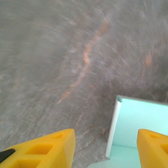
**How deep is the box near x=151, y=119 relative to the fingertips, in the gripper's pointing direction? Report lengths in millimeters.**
Roughly 143 millimetres.

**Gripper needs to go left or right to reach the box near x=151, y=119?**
Right!

